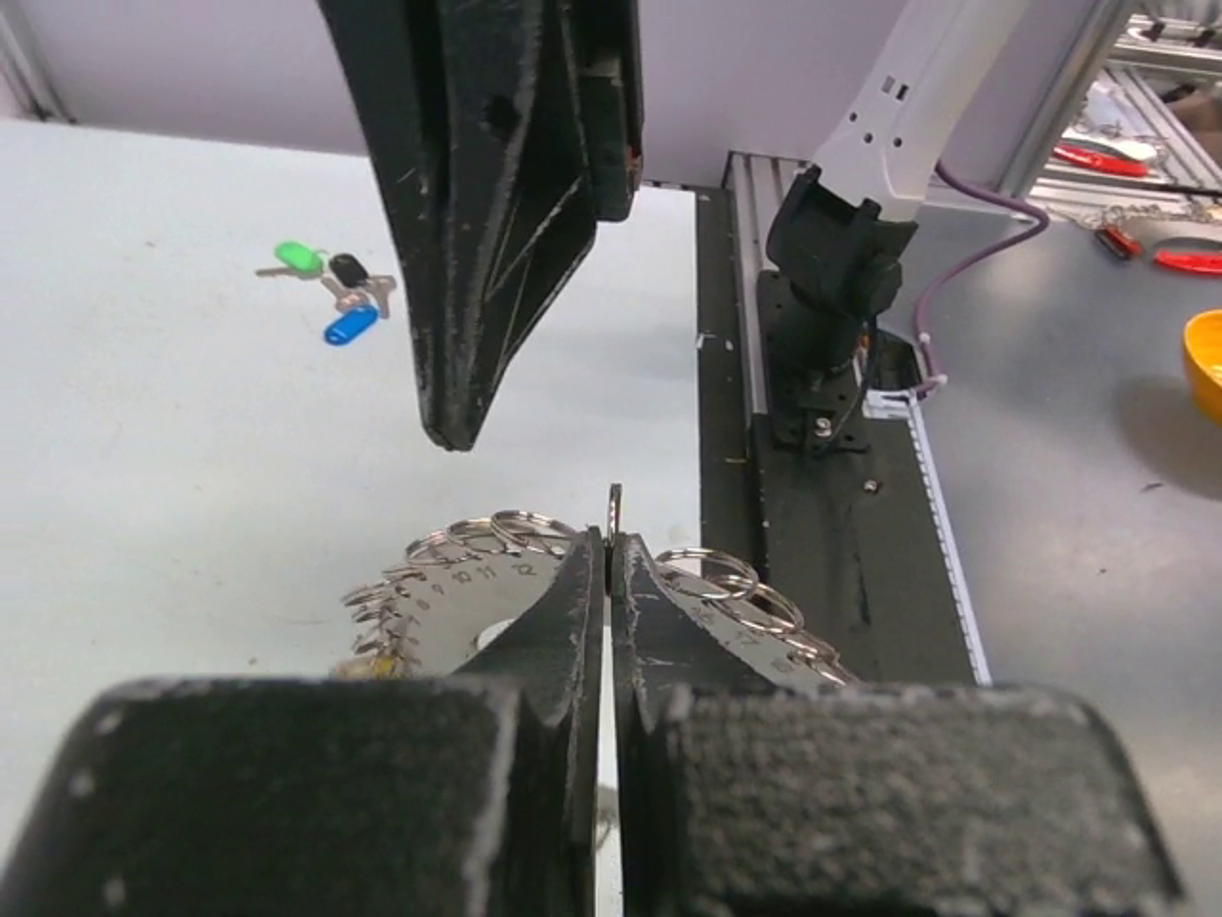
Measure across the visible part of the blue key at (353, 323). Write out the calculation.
Actual size ~ 4.6 cm
Edge pixels: (327, 341), (375, 309)
Size in the image = sqrt((375 - 327)**2 + (341 - 309)**2) = 58 px
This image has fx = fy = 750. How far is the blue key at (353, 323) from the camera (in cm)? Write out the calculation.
Distance from the camera = focal length * actual size / size in the image = 750 * 4.6 / 58 = 59.5 cm
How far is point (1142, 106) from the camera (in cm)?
98.6
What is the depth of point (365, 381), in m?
0.546
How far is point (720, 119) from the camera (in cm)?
76.8
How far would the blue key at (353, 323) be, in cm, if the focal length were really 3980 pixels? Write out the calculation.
Distance from the camera = focal length * actual size / size in the image = 3980 * 4.6 / 58 = 315.7 cm
